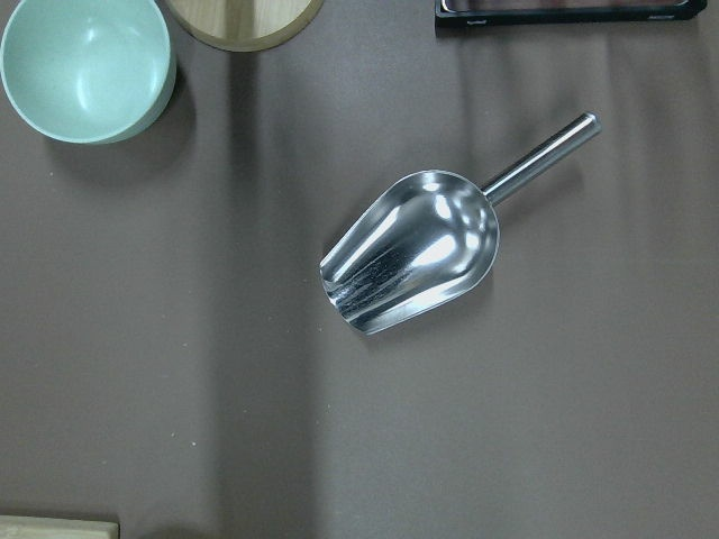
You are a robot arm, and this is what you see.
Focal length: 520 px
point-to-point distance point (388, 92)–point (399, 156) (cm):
5
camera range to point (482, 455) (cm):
42
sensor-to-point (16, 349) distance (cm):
45
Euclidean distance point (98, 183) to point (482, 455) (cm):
40
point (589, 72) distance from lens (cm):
43
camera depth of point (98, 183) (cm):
45
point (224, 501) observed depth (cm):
43
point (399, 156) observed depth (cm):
43
